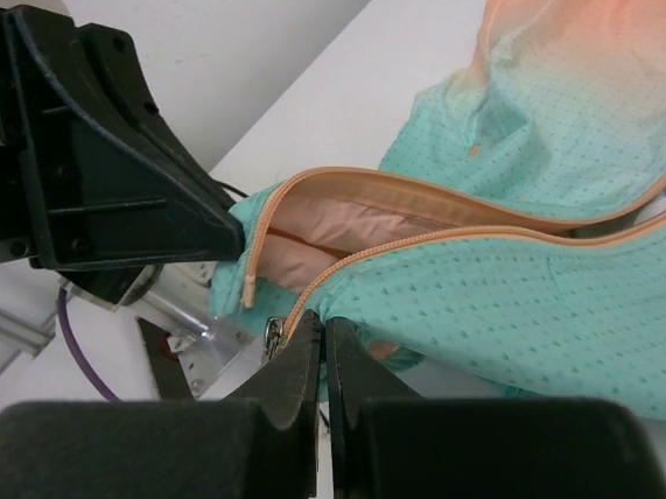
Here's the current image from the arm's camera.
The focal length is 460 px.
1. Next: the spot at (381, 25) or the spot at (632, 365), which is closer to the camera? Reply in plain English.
The spot at (632, 365) is nearer the lens.
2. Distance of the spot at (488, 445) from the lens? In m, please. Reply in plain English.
I'd say 0.033 m.
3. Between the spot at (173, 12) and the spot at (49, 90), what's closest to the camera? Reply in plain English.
the spot at (49, 90)
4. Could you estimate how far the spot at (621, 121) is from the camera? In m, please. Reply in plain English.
It's 0.311 m away.
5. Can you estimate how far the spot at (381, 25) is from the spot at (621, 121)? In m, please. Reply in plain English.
Somewhere around 0.408 m.
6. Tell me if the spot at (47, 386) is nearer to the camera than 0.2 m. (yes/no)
no
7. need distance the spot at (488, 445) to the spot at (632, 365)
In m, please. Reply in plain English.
Roughly 0.174 m in a straight line.
